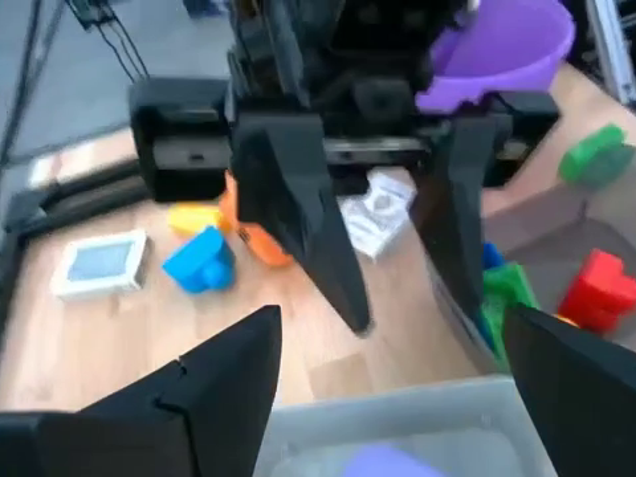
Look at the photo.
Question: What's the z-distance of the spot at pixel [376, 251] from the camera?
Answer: About 39.9 cm.

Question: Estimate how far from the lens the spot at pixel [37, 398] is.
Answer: About 41.0 cm.

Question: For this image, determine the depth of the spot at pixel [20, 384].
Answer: About 42.3 cm.

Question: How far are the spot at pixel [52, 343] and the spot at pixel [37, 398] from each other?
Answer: About 5.5 cm.

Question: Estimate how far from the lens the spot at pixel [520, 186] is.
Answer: About 42.9 cm.

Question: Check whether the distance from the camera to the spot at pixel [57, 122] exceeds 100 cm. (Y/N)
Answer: Y.

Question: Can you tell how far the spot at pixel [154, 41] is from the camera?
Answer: About 288.6 cm.

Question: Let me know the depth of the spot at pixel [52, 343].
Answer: About 44.5 cm.

